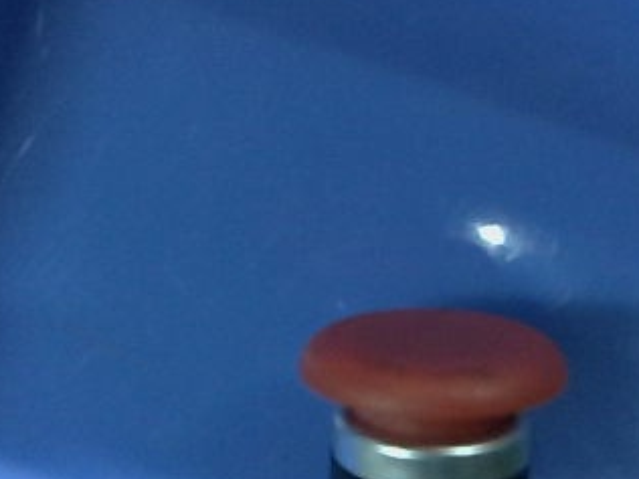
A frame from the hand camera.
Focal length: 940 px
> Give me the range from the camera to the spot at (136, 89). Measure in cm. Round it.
16 cm
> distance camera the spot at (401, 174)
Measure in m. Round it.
0.16 m
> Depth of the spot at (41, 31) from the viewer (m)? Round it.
0.16 m
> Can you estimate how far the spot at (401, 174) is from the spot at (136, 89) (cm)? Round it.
5 cm
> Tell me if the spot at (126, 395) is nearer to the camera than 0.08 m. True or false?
false
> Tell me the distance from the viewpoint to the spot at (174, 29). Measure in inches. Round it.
6 in
